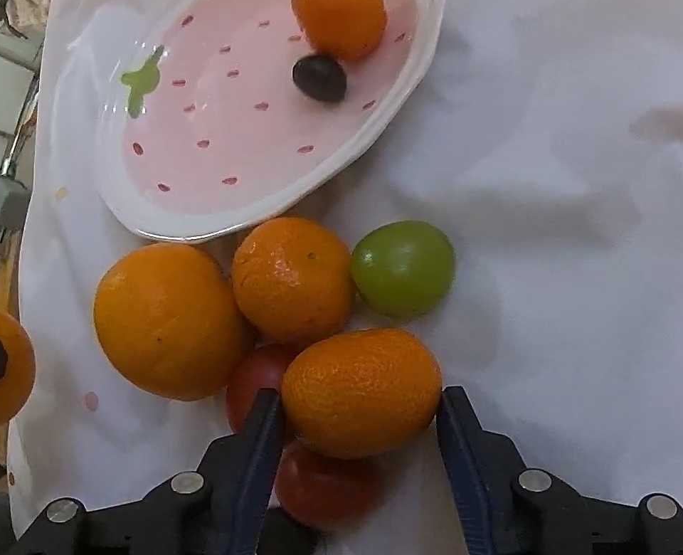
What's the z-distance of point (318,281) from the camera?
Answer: Looks like 0.137 meters.
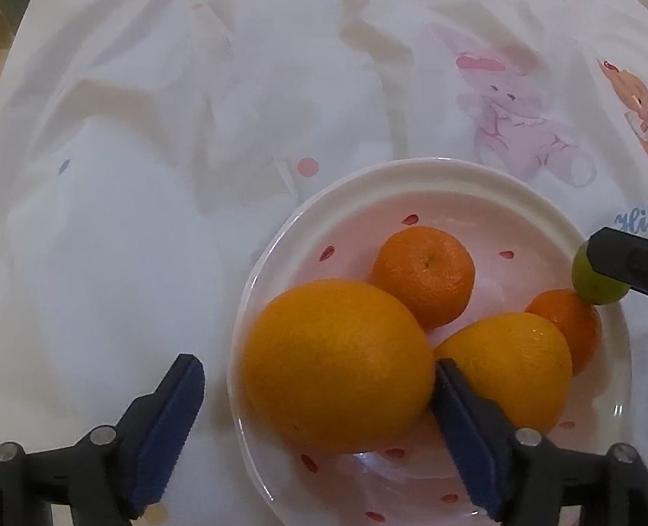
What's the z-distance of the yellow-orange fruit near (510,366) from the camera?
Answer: Looks like 0.109 meters.
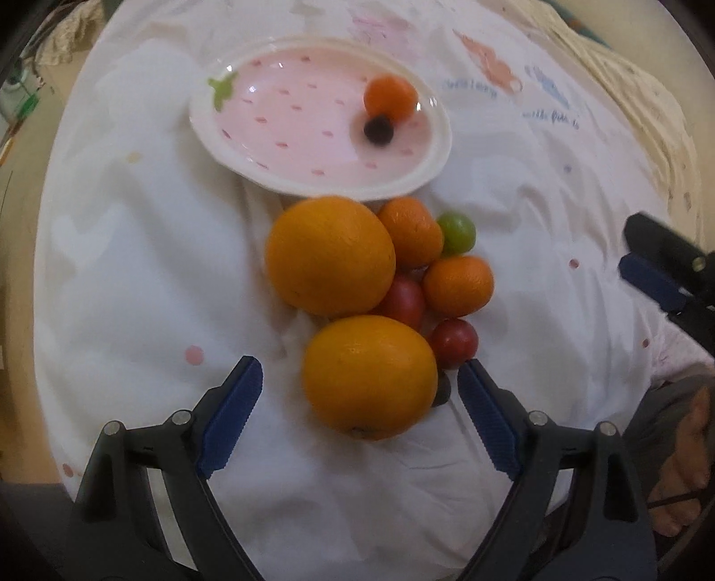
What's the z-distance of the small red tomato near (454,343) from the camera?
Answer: Looks like 0.144 meters.
